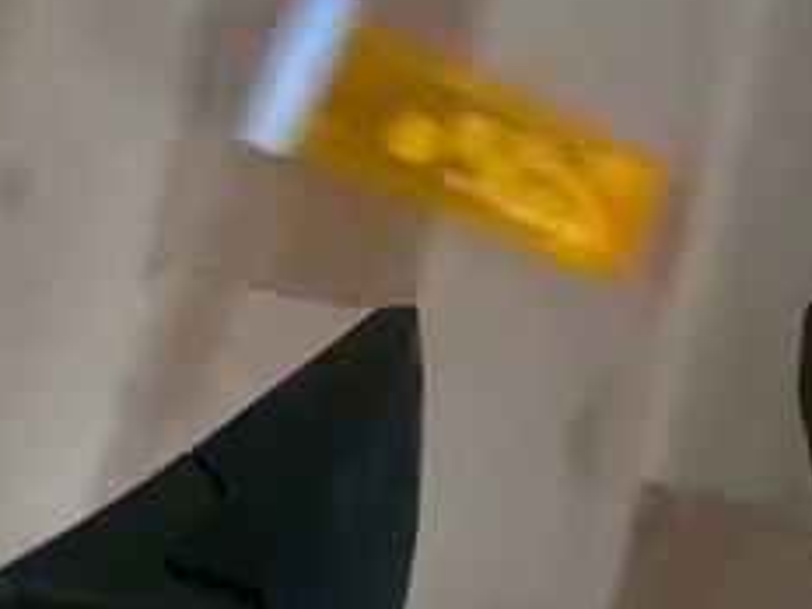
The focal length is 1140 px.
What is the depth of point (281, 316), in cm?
18.7
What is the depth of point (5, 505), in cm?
18.0
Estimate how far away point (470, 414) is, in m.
0.191
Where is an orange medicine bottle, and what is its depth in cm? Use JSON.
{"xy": [365, 106], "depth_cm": 18.9}
